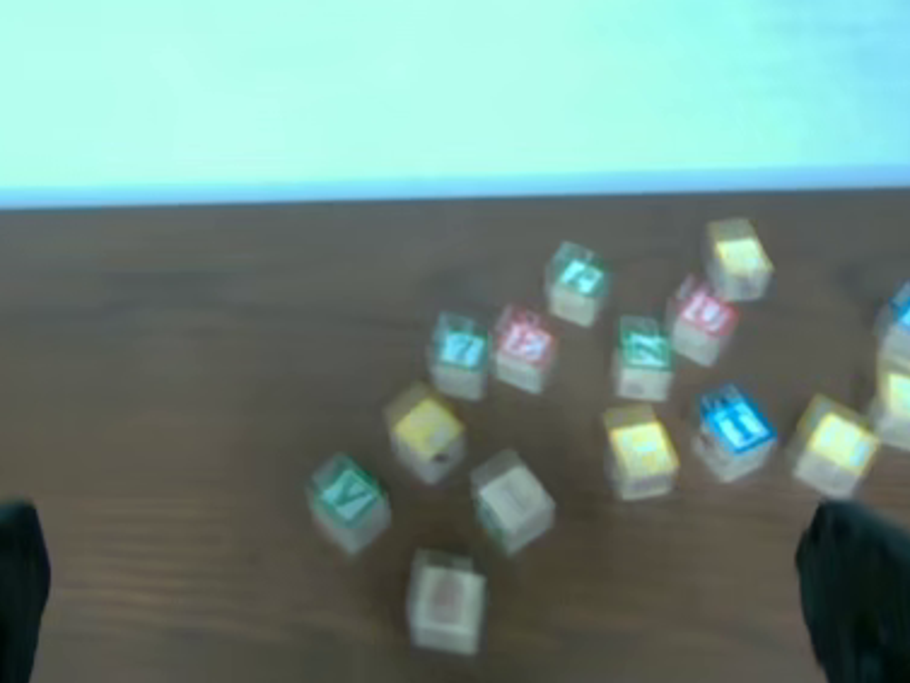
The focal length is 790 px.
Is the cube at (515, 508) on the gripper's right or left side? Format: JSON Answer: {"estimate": "right"}
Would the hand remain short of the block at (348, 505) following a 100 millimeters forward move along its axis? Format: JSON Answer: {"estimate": true}
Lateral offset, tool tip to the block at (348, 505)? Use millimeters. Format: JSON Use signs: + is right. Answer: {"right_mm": -36}
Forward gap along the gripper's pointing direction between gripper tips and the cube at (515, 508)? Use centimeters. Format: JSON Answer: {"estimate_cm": 24.8}
